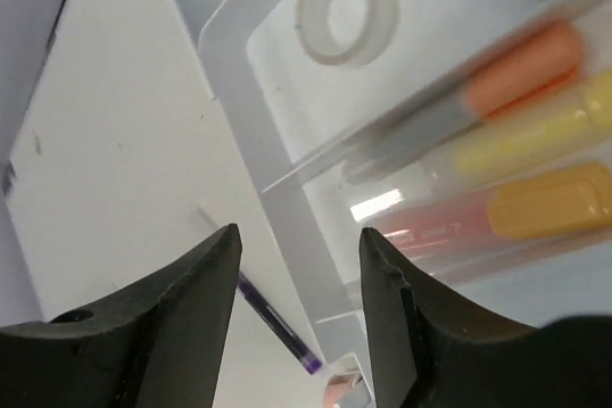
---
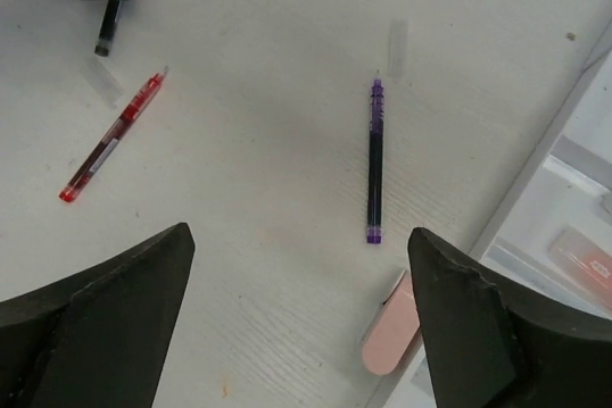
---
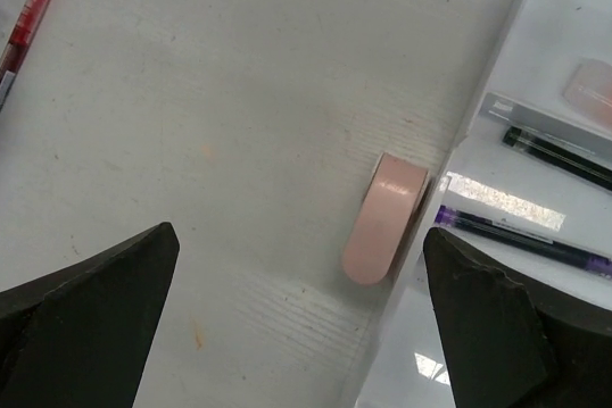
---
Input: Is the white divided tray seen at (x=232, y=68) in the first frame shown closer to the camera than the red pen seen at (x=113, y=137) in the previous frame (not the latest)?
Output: Yep.
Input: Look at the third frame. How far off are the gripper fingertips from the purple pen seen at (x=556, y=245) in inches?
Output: 5.5 inches.
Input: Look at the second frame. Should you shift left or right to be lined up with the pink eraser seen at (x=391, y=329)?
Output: Right.
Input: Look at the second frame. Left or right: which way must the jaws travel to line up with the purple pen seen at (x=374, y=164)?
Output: Right.
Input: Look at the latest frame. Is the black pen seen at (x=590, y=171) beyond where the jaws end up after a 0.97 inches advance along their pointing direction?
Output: Yep.
